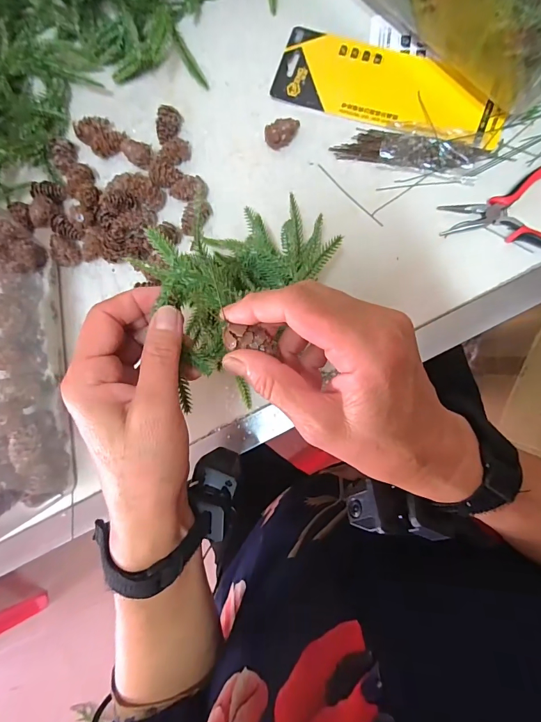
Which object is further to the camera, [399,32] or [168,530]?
[399,32]

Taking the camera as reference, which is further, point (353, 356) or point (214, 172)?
point (214, 172)

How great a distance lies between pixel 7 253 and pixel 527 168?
0.485m

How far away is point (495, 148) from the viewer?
336mm

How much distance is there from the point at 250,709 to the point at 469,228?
1.277ft

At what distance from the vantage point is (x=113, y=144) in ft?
1.228

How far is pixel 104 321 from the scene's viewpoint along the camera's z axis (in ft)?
0.657

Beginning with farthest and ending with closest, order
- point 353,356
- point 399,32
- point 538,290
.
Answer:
point 399,32 > point 538,290 > point 353,356

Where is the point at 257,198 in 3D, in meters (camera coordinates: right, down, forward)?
(-0.013, -0.161, 0.365)

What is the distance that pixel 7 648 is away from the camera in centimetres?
108.2

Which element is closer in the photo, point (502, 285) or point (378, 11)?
point (502, 285)

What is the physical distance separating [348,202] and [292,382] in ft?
0.798

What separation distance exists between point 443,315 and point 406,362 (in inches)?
7.74

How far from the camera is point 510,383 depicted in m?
0.761

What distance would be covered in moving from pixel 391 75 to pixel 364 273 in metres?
0.198

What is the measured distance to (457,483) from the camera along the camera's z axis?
18.5 cm

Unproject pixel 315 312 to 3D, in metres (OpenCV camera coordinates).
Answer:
(0.020, -0.022, 0.164)

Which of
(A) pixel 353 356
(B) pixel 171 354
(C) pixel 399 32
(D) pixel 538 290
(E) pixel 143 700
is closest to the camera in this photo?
(A) pixel 353 356

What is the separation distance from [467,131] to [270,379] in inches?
12.84

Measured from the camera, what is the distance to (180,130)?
0.380 metres

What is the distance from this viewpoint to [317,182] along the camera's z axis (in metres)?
0.358

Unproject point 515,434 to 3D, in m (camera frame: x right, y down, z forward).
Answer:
(0.474, 0.142, 0.711)

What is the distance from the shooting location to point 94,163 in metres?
0.387
